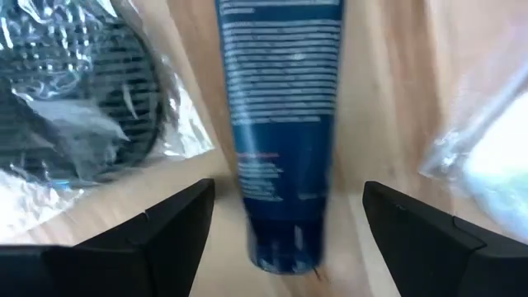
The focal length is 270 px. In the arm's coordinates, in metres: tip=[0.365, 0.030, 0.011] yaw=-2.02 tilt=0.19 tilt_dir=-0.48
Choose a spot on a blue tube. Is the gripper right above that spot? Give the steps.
Blue tube: at (279, 33)
Spot straight below the gripper: (290, 197)
Offset right in the picture ≈ -0.006 m
Offset up in the picture ≈ 0.058 m
Picture right, in the arm's axes = (cos(yaw), sin(yaw)) = (cos(-2.02), sin(-2.02)) = (-0.434, -0.901)
Picture up, in the arm's axes = (-sin(yaw), cos(yaw)) = (0.901, -0.434)
Move = offset right × picture right + offset up × picture up = -0.006 × (-0.434, -0.901) + 0.058 × (0.901, -0.434) = (0.055, -0.020) m
Target = tip + move = (0.365, 0.030) + (0.055, -0.020) = (0.420, 0.010) m
Length of the move = √(0.055² + (-0.020)²) = 0.059 m
Lined up (within 0.02 m)? 0.059 ≥ 0.02, so no
